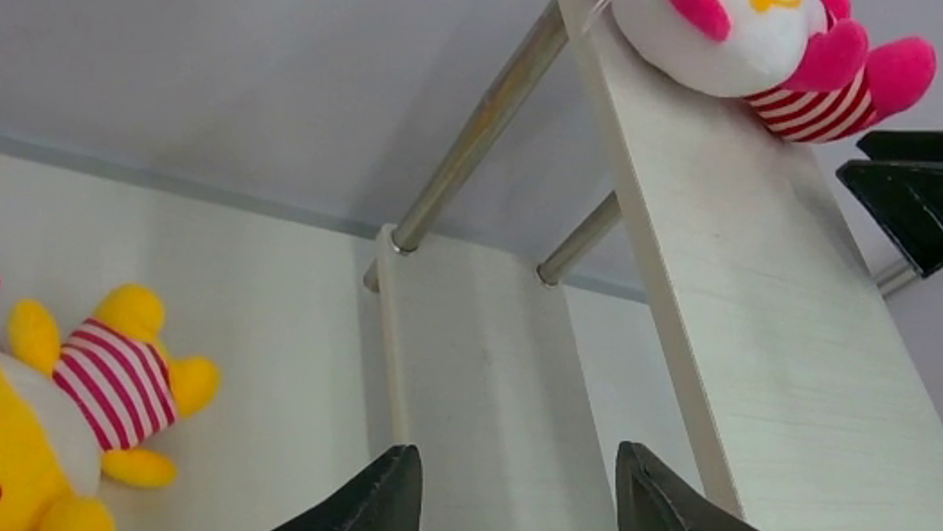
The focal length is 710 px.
(1) How far must the jaws travel forward to reach the level of the yellow toy located at (17, 513)? A rough figure will do. Tell me briefly.
Solution: Approx. 102 millimeters.
(2) Does the plush toy located at (724, 15) lie on the left-hand or right-hand side of the gripper? Tell me briefly.
Solution: My answer: right.
(3) Estimate how much forward motion is left before the fingertips draw level with the plush toy located at (724, 15). A rough figure will do. Tell me briefly.
Solution: 279 millimeters or so.
(4) What's the lateral misalignment of the yellow toy located at (17, 513) relative to the jaws? A rough figure will do. Tell me briefly.
Solution: From here, 273 millimeters to the left.
